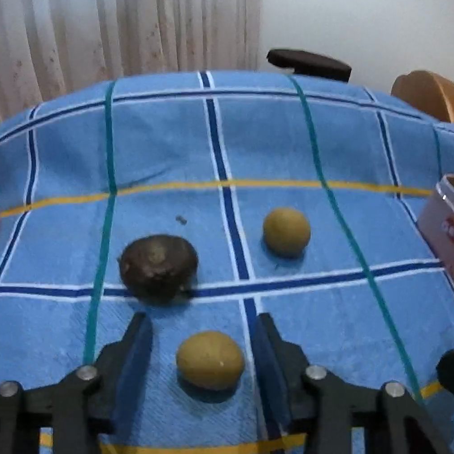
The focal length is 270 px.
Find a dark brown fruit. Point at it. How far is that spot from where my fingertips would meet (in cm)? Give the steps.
Where the fingertips would meet: at (201, 322), depth ≈ 13.1 cm
Dark brown fruit: at (159, 268), depth ≈ 12.3 cm
Ahead = object depth - fingertip depth = 12.3 - 13.1 = -0.8 cm
Right of the fingertips ≈ -1.9 cm
Down from the fingertips ≈ -2.7 cm
Total distance = √(ahead² + right² + down²) = √((-0.8)² + (-1.9)² + (-2.7)²) = 3.4 cm
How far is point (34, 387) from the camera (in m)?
0.102
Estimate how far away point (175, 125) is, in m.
0.188
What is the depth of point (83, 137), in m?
0.187
